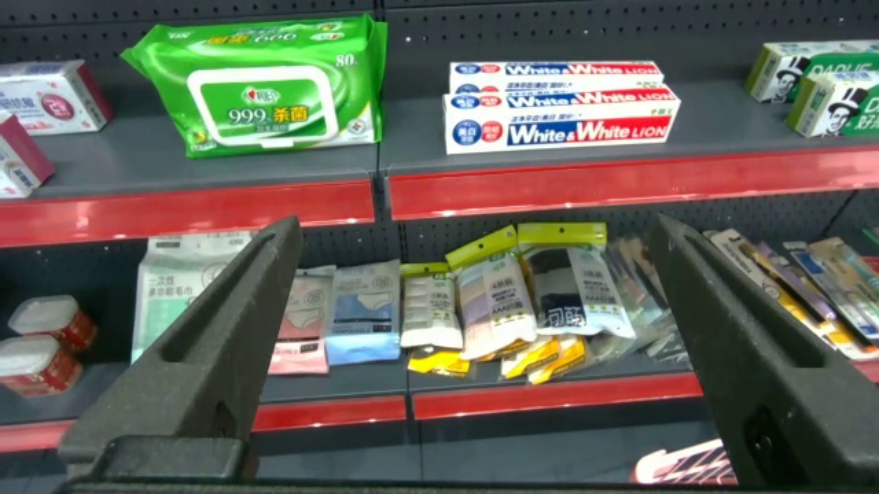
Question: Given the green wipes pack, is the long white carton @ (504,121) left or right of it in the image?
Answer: Right.

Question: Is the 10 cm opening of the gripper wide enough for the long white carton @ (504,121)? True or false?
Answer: True.

